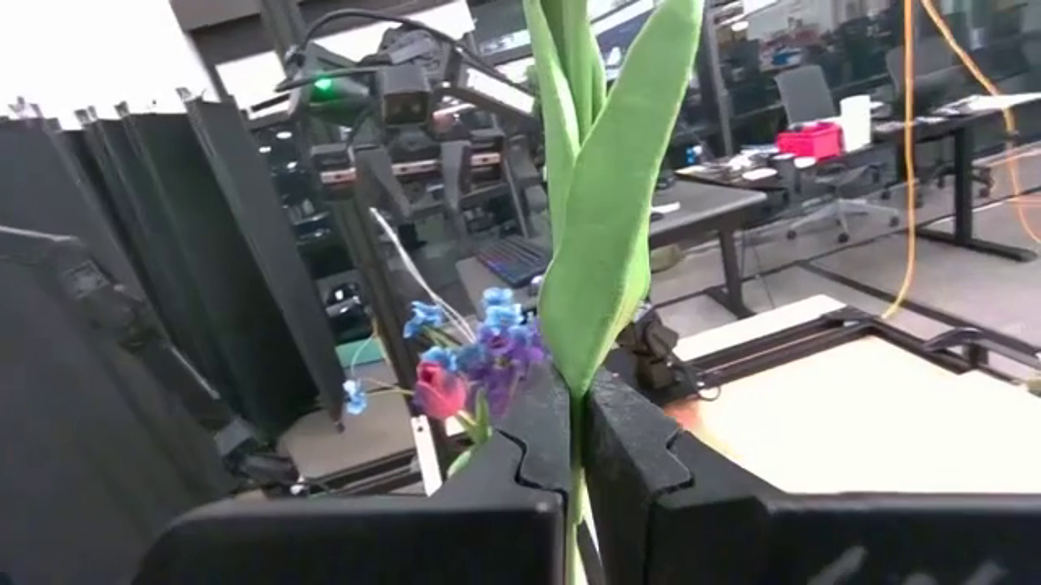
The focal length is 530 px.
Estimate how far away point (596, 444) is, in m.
0.084
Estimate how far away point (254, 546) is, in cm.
3.5
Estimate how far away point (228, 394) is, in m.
2.623
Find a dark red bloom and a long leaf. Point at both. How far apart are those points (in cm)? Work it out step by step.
Dark red bloom: at (439, 384), depth ≈ 40.5 cm
Long leaf: at (597, 277), depth ≈ 9.4 cm
Gap in the image plane ≈ 10.9 cm
Depth gap = 40.5 − 9.4 = 31.1 cm
Distance = √(gap in the image plane² + depth gap²) = √(10.9² + 31.1²) = 33.0 cm
